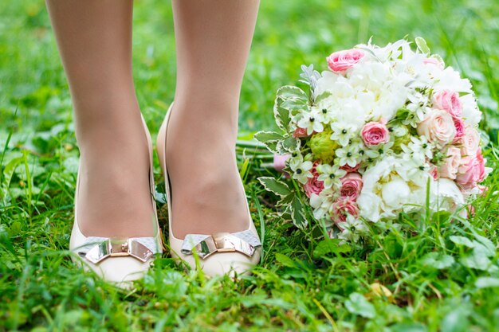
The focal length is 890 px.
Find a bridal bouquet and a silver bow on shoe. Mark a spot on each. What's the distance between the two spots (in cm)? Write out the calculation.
Bridal bouquet: pixel (376, 138), depth ≈ 81.2 cm
Silver bow on shoe: pixel (118, 248), depth ≈ 84.4 cm
Difference across the image ≈ 26.1 cm
Depth difference = 84.4 - 81.2 = 3.2 cm
Total distance = sqrt(difference across the image^2 + depth difference^2) = sqrt(26.1^2 + 3.2^2) = 26.3 cm
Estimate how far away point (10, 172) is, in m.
1.027
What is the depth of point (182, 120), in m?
0.910
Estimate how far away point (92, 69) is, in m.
0.853
